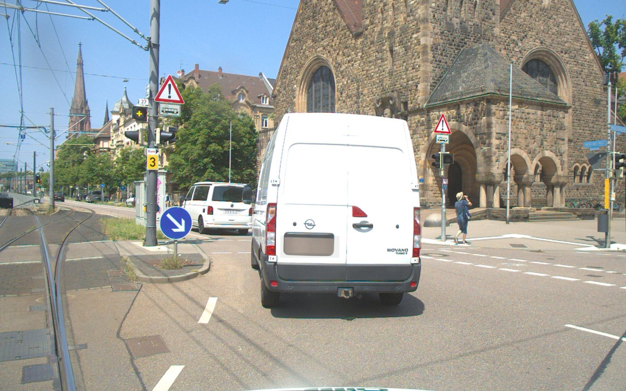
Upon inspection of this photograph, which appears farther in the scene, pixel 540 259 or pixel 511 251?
pixel 511 251

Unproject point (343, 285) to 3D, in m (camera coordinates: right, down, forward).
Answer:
(0.29, 1.03, 6.15)

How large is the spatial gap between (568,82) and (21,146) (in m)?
45.4

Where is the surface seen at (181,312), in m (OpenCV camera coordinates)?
(-1.73, 1.45, 6.66)

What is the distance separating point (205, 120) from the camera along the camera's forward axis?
53.6 meters

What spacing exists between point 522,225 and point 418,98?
12.0 metres

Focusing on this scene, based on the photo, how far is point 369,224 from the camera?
6.28 m

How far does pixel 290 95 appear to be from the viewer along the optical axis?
164 ft

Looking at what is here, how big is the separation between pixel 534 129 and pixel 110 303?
1149 inches

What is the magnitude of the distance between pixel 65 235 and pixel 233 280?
37.8 ft

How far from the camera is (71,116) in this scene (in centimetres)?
4058

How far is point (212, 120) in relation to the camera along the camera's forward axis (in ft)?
173

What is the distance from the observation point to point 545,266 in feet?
40.5

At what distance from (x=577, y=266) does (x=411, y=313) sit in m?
7.74

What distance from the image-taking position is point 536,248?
702 inches

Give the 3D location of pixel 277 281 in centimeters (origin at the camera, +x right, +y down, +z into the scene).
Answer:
(-47, 99, 613)

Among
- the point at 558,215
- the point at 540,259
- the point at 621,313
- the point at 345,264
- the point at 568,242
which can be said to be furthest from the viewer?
the point at 558,215

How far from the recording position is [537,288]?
9.15 meters

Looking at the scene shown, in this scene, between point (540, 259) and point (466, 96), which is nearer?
point (540, 259)

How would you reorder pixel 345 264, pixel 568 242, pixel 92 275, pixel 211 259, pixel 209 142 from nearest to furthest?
pixel 345 264 → pixel 92 275 → pixel 211 259 → pixel 568 242 → pixel 209 142

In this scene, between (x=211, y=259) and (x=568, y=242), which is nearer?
(x=211, y=259)

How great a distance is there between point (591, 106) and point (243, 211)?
126 feet

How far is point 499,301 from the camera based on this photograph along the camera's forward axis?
782 centimetres
